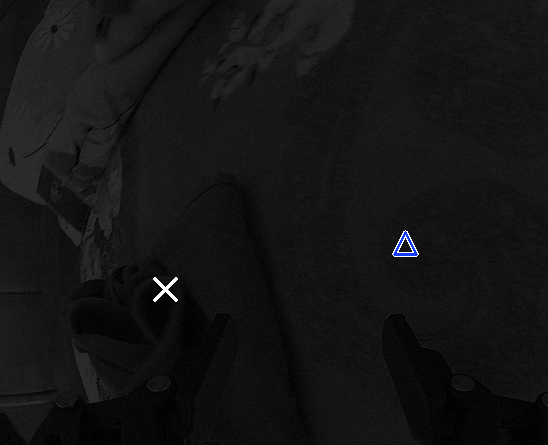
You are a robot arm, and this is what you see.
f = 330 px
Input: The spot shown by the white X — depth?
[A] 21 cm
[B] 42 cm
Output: A
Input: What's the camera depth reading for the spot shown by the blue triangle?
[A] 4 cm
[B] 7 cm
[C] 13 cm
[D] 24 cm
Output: C
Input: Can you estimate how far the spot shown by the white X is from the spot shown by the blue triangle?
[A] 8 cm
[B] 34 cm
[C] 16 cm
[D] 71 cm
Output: C
